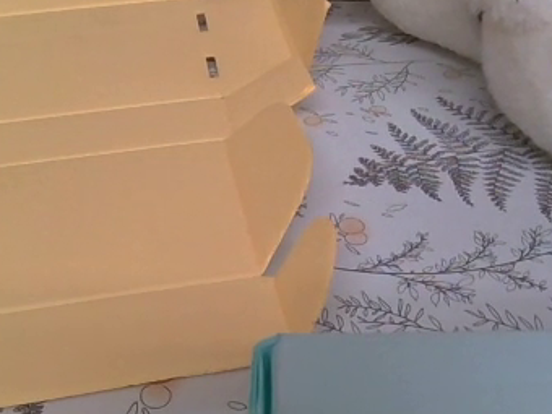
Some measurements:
farther item, the surface at (140, 64) vs the surface at (271, 296): the surface at (140, 64)
farther item, the surface at (491, 64) vs the surface at (223, 332): the surface at (491, 64)
farther item, the surface at (296, 296) vs the surface at (549, 12): the surface at (549, 12)
the surface at (291, 138) observed depth: 242 mm
distance from the surface at (549, 12) to the surface at (291, 138): 101 mm
the surface at (140, 64) to the surface at (296, 296) straight line: 203 mm
